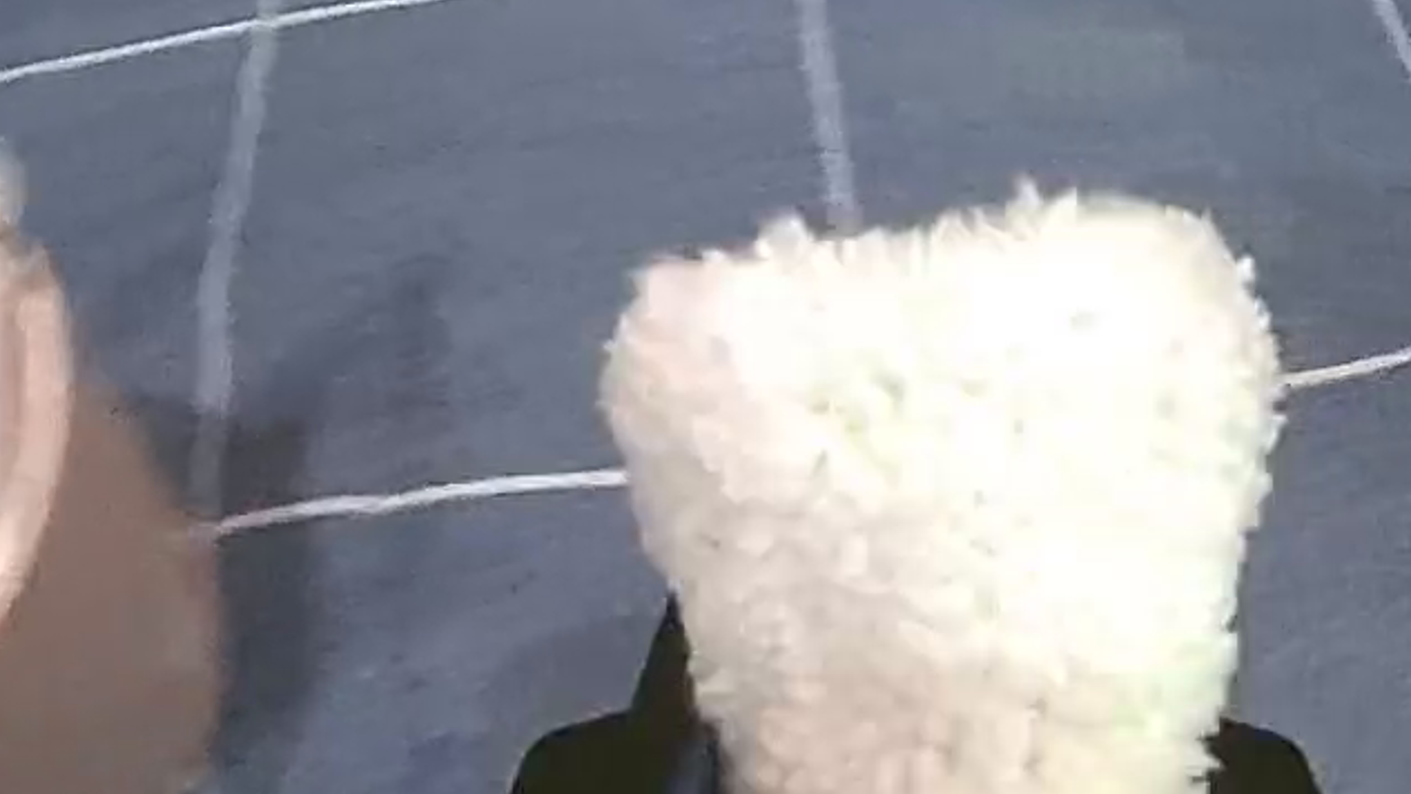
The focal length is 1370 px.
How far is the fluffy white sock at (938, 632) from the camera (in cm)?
9.6
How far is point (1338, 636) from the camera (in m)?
0.21
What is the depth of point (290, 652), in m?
0.20
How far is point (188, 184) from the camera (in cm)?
26.0
